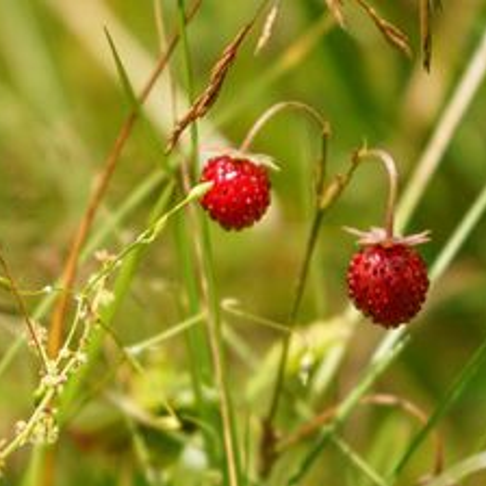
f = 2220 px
Question: How much distance separates the camera from the strawberry calyx located at [387, 237]? Measure in cm.
Answer: 29.3 cm

Question: From the camera, how far is the red strawberry located at [387, 276]? Measure in cm.
Answer: 28.9 cm

Question: What's the camera's distance to the point at [250, 196]? Measure in cm.
Answer: 29.4 cm

Question: So how far is the red strawberry located at [387, 276] from the strawberry calyx located at [387, 237]? Measure in cm.
Answer: 0.7 cm

Question: What is the depth value of the point at [408, 291]? Measure in cm.
Answer: 28.8 cm

Question: Of the point at [185, 443] and the point at [237, 211], which sits deeper in the scene?
Answer: the point at [185, 443]

Question: Tell me the distance between the point at [250, 196] and the point at [237, 211]. Measure in cm.
Answer: 0.3 cm

